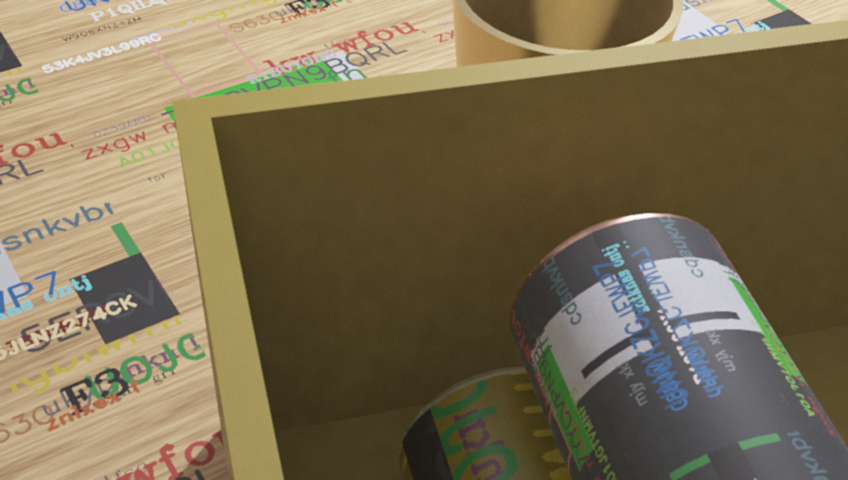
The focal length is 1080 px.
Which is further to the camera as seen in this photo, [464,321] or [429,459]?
[464,321]

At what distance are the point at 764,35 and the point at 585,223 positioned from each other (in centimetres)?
6.5

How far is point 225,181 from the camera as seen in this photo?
24.6 centimetres

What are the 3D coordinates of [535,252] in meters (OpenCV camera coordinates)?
(0.030, 0.003, 0.291)

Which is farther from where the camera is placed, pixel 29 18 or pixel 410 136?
pixel 29 18

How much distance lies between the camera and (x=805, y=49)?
265mm

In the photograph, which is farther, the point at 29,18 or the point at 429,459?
the point at 29,18

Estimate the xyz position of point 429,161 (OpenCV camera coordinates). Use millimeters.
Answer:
(1, -19, 258)

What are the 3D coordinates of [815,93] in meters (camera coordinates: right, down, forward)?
(0.100, -0.037, 0.277)

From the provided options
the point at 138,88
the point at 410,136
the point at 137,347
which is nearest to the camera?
the point at 410,136

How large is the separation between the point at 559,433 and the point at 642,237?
4.6 cm

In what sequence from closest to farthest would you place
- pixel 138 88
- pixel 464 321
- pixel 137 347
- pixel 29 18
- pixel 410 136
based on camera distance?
1. pixel 410 136
2. pixel 464 321
3. pixel 137 347
4. pixel 138 88
5. pixel 29 18

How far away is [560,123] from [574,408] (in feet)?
0.24

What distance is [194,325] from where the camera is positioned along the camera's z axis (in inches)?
13.71

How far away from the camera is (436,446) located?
263 millimetres

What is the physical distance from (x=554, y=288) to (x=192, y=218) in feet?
0.26

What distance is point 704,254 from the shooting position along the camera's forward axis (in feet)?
0.77

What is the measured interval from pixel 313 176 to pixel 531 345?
0.06 meters

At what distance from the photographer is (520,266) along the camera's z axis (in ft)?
0.96

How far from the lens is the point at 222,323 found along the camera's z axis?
0.19 meters

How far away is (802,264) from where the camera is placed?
327 mm

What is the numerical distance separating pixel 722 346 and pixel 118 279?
21.8 cm

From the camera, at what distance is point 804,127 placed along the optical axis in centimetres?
28.5
